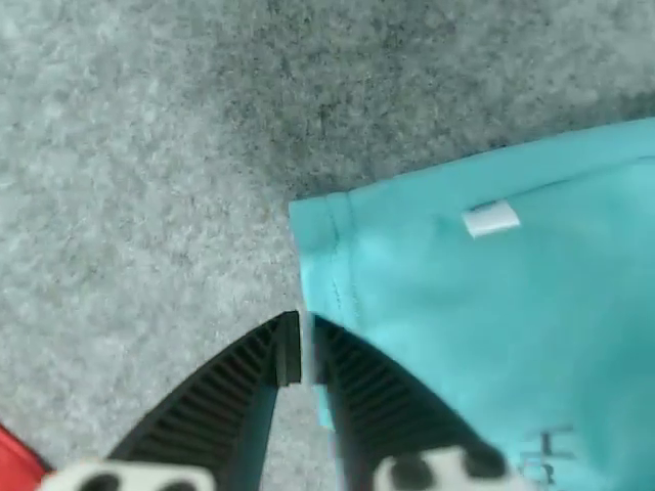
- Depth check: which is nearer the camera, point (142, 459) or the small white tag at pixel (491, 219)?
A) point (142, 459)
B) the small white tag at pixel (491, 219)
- A
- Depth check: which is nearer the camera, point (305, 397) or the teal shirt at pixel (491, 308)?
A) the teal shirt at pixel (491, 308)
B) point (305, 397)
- A
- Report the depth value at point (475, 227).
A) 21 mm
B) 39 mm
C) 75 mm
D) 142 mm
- D
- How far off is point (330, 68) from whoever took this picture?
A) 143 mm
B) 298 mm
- A
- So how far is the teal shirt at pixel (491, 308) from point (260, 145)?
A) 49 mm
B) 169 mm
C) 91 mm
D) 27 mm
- C
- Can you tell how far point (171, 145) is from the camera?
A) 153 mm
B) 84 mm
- A
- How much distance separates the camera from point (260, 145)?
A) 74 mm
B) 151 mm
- B
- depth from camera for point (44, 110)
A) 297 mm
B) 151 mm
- B
